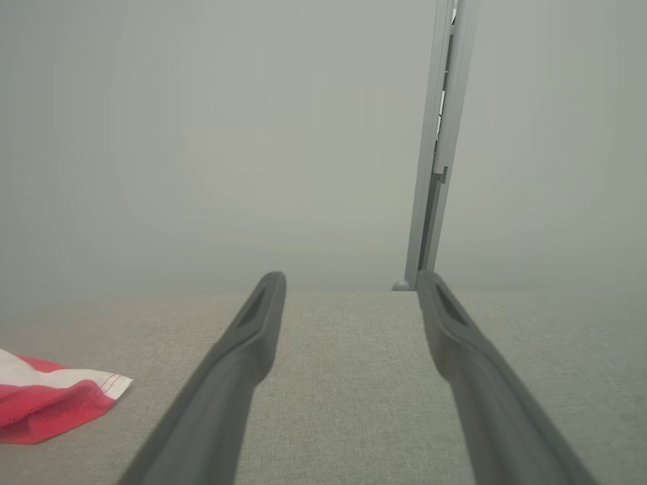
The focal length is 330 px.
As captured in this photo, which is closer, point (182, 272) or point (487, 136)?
point (487, 136)

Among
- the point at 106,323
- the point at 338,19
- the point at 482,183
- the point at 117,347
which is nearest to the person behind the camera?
the point at 117,347

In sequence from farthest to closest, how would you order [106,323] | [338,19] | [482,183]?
[482,183] → [338,19] → [106,323]

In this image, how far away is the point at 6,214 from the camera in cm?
68.2

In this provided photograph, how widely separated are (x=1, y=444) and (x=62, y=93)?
0.584 meters

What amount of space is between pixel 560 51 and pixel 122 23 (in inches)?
30.84

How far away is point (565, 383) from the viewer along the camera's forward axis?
27.7 cm

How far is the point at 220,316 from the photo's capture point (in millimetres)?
396

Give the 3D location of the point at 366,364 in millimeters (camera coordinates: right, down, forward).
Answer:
(41, 113, 308)

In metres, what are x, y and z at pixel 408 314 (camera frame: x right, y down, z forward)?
(0.102, 0.088, 0.394)

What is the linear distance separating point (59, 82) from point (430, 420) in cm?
75.9

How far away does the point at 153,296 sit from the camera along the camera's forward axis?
1.482 ft

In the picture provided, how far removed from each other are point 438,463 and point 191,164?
617 mm

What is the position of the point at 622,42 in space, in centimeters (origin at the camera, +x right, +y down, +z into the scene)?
(58.0, -39.2, 56.3)

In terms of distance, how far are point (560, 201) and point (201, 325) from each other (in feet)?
2.453

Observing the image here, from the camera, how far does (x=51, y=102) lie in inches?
23.78

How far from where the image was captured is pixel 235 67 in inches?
23.16

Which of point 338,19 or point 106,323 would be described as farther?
point 338,19

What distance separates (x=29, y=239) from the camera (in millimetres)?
704

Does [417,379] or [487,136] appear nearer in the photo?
[417,379]

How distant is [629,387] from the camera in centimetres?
27.0

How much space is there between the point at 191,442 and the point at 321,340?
0.976ft

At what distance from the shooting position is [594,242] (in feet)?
2.371
